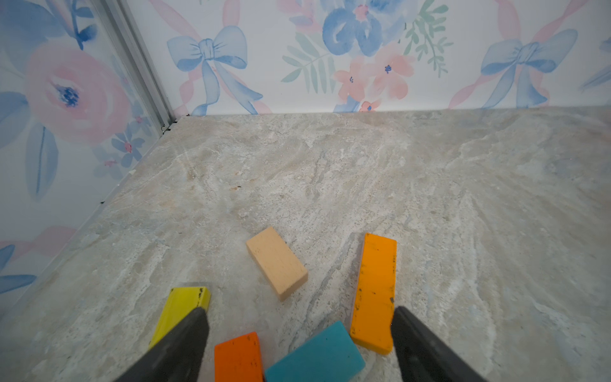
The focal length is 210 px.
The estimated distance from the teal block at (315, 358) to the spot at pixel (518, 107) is 57.8 cm.
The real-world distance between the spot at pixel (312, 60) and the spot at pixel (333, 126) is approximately 12.5 cm.
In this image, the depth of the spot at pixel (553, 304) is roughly 16.7 cm.
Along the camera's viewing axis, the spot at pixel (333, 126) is 36.8 cm out.
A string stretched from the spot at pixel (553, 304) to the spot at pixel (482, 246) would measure 5.6 cm.
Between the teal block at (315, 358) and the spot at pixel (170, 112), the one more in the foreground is the teal block at (315, 358).
